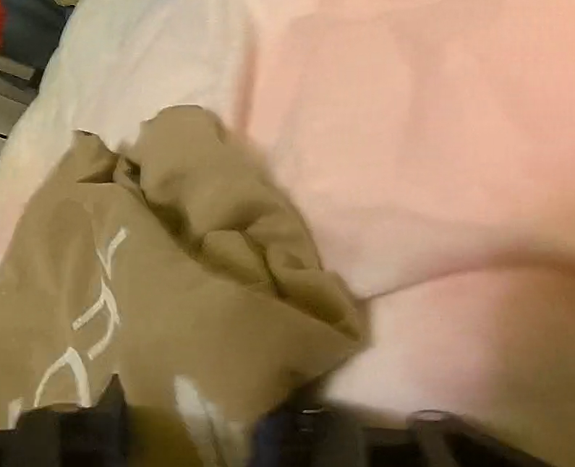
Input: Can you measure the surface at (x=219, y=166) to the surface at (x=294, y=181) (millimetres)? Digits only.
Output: 31
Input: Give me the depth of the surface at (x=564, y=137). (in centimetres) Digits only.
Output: 11.7
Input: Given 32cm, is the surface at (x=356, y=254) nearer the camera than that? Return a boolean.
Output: true
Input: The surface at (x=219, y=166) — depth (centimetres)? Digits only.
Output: 15.9
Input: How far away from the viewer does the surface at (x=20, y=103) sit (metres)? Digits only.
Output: 0.953
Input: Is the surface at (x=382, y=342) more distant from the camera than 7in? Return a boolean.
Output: false
